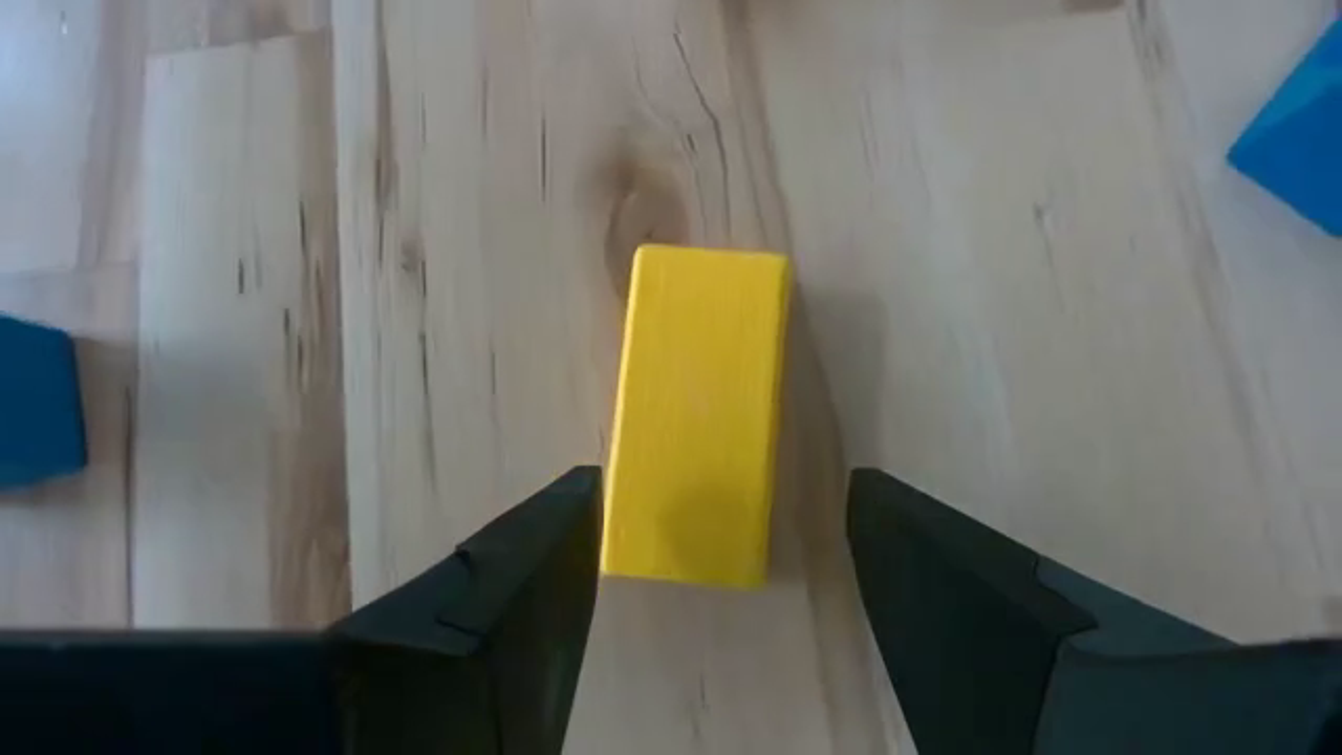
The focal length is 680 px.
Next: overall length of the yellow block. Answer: 5.7 cm.
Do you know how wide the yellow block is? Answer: 2.8 cm.
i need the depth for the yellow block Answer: 11.6 cm.
